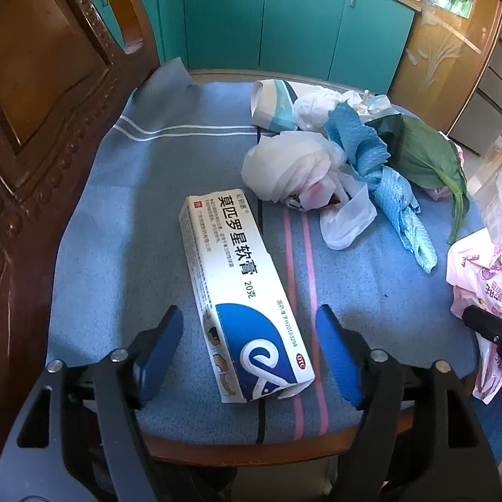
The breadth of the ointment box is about 5.4 cm.
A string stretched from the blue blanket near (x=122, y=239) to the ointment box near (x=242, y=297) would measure 10.8 cm.
